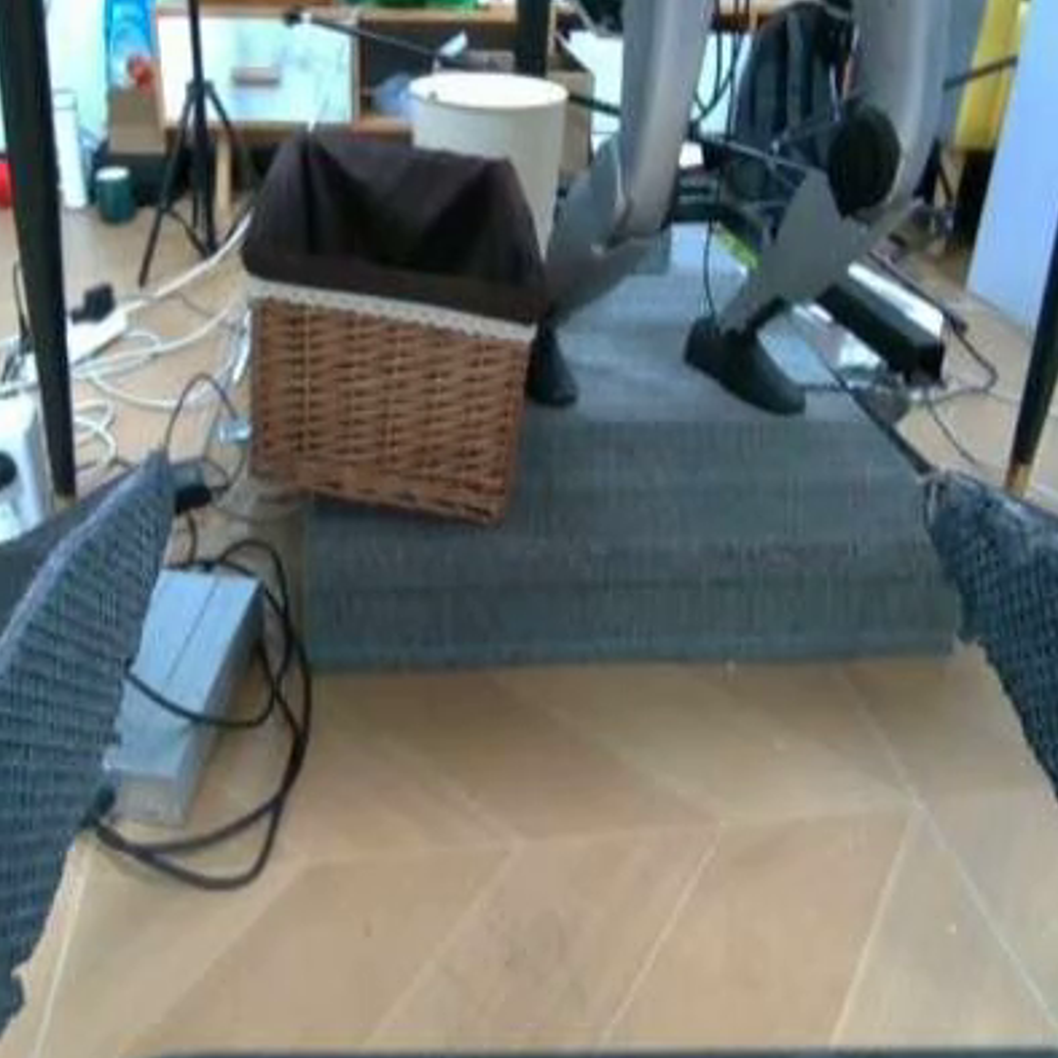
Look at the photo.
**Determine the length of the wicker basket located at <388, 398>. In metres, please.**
0.29

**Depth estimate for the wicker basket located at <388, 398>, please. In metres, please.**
0.94

